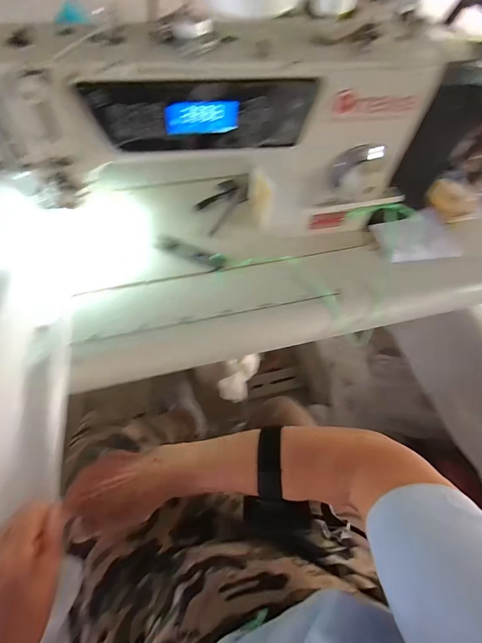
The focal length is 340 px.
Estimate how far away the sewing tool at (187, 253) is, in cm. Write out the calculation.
Edges: (157, 241), (225, 266)
Actual size across the line of sight ≈ 9.5 cm
Apparent size = √((225 − 157)² + (266 − 241)²) = 72 px
Distance from the camera = focal length × actual size / apparent size = 340 × 9.5 / 72 = 44.9 cm
